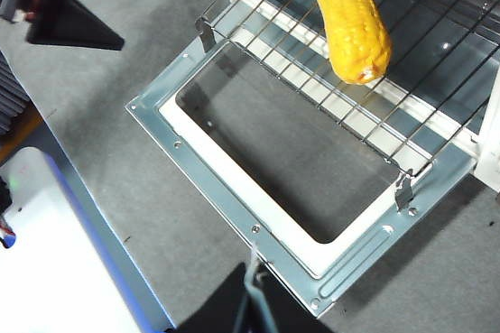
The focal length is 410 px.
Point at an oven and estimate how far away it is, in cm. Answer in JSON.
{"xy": [320, 167], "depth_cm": 37.4}
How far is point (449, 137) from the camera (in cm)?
29.7
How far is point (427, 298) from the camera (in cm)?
31.1
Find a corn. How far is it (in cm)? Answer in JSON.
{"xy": [356, 34], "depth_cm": 28.0}
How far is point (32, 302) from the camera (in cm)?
42.5
